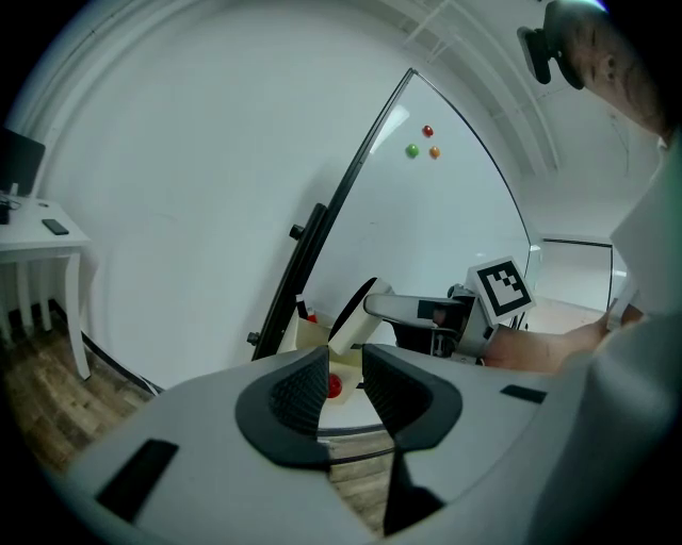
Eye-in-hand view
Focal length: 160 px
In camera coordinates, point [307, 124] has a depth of two hundred twenty millimetres.
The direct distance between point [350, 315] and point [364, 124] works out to three hundred fifty-five millimetres.
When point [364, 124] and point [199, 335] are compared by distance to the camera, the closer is point [199, 335].
